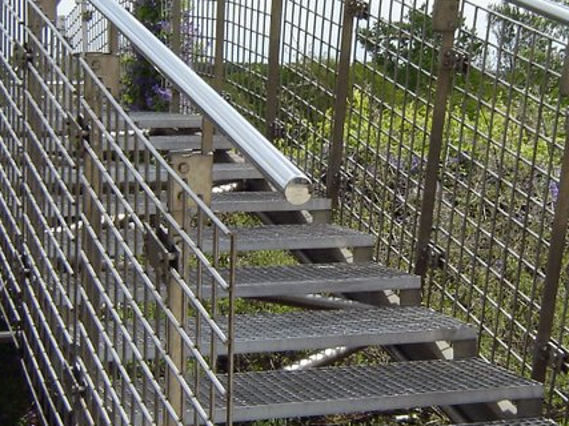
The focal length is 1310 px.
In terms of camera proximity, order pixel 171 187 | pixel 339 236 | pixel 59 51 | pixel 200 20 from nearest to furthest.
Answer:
pixel 171 187 → pixel 59 51 → pixel 339 236 → pixel 200 20

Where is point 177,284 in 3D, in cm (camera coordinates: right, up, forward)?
(-27, -18, 328)

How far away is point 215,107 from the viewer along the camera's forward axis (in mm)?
3286

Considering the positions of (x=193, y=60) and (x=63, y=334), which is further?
(x=193, y=60)

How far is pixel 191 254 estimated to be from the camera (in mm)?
3356

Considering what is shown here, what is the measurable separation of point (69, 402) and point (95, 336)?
1.46ft

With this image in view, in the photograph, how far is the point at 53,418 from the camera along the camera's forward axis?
5103mm

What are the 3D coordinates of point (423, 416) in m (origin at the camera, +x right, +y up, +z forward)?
(0.66, -0.97, 6.25)

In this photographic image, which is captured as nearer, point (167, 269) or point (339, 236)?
point (167, 269)

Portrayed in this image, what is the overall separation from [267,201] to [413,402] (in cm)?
168

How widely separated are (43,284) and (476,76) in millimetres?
1858

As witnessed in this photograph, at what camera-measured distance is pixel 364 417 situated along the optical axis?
6.42m

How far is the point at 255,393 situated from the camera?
4.27m

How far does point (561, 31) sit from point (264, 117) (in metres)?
2.06

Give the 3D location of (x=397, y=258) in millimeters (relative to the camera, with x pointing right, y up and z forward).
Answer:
(468, -189, 5416)

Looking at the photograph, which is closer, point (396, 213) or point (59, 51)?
point (59, 51)

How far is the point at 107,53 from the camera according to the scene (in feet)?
13.1

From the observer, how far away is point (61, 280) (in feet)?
14.8

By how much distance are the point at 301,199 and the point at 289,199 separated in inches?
1.0

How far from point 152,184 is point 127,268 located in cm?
27

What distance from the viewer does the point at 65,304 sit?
440 centimetres

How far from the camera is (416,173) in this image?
5.36m

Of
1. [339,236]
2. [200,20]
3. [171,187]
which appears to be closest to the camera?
[171,187]
